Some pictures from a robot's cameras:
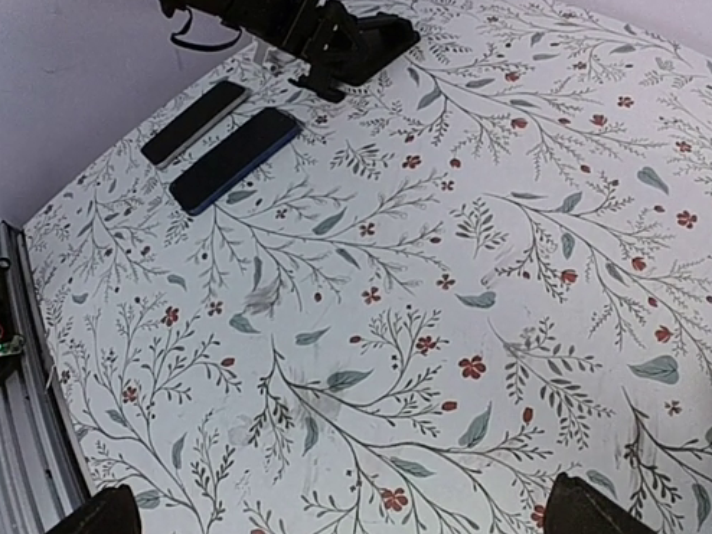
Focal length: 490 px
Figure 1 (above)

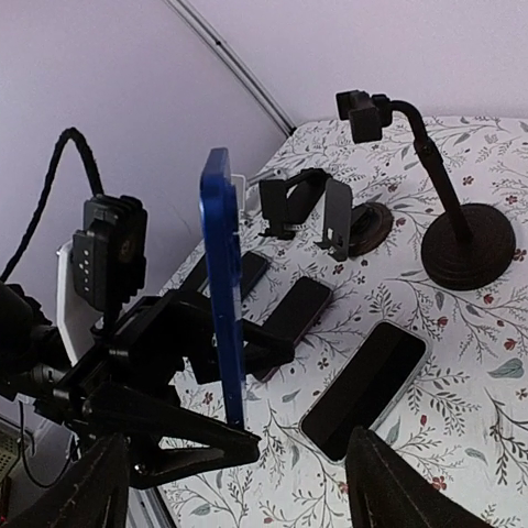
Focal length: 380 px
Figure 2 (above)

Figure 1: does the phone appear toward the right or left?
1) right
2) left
2

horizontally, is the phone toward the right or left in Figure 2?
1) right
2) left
1

